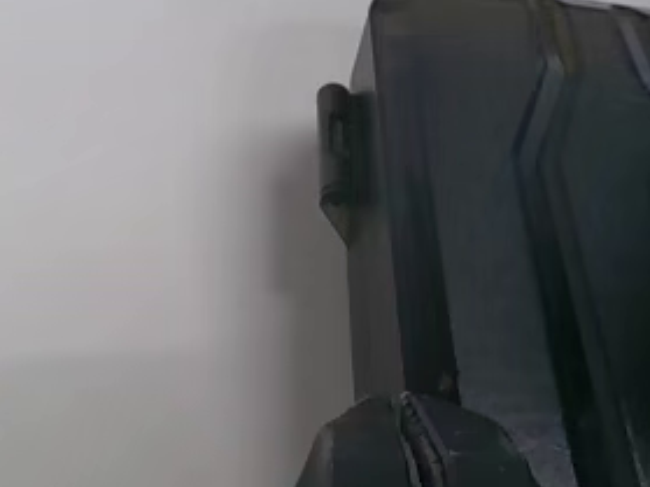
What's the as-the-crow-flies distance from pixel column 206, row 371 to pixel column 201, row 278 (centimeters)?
1.7 cm
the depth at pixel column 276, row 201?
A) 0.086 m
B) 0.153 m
B) 0.153 m
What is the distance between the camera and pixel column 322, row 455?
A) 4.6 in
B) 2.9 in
B) 2.9 in
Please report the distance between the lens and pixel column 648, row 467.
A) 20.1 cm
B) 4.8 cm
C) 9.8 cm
C) 9.8 cm
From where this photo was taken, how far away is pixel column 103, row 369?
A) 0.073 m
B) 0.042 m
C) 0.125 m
C) 0.125 m
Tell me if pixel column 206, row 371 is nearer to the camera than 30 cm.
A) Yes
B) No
A) Yes
